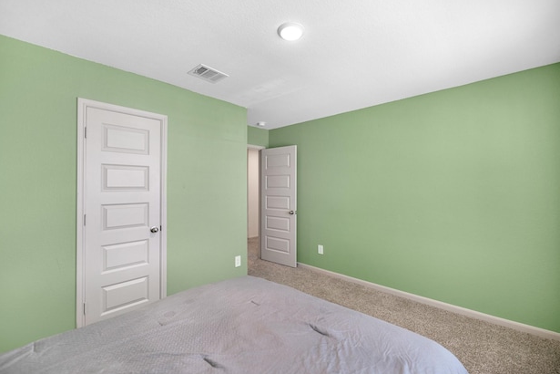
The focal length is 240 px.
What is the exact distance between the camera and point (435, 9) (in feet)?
5.16

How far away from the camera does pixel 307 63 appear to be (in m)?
2.22

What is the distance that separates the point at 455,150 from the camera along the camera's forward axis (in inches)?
107

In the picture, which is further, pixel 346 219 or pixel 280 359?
pixel 346 219

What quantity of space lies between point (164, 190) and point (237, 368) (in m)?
2.08

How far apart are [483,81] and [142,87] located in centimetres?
354

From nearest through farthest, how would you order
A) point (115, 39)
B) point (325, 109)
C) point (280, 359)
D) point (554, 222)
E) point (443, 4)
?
point (280, 359) → point (443, 4) → point (115, 39) → point (554, 222) → point (325, 109)

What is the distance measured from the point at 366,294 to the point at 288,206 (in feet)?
5.86

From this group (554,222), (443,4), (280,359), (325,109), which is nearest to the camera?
(280,359)

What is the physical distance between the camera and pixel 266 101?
10.5 ft

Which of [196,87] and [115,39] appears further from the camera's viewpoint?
[196,87]

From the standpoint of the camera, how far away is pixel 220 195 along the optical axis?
314 centimetres

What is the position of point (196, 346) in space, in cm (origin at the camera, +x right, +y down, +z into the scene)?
(-38, 73, 111)

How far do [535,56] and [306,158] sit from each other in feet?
9.09

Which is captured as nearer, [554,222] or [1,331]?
[1,331]

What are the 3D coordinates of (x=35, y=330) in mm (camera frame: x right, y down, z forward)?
(-1920, 1122, 1883)

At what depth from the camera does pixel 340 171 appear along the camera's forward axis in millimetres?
3750

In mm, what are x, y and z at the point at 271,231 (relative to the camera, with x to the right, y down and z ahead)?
(-158, 813, 4502)

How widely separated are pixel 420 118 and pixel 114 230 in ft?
11.7

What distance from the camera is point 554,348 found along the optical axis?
211cm

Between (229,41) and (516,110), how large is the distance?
277 centimetres

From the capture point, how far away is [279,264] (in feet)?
14.2

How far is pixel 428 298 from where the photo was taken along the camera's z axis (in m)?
2.90
